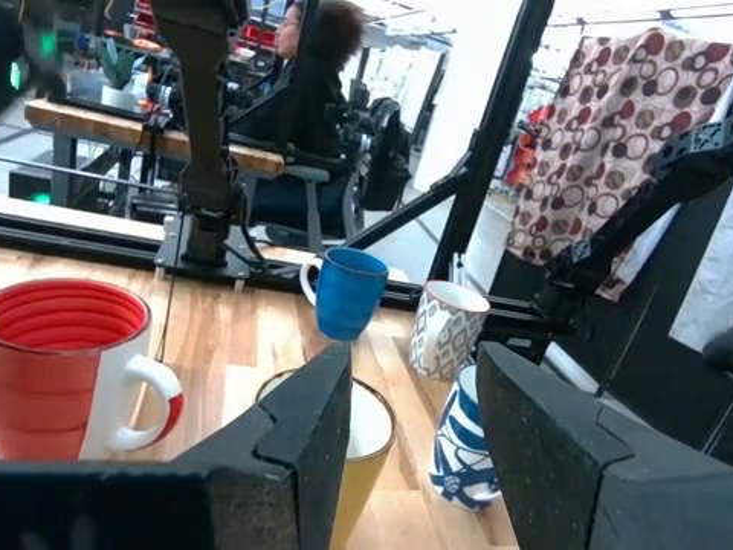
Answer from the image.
> In the camera image, does the red mug seen at <58, 367> fail to be on the gripper's left?
No.
> Which direction, right or left, do you sweep the red mug seen at <58, 367> to get it farther from the gripper, as the camera sees it?
Left.
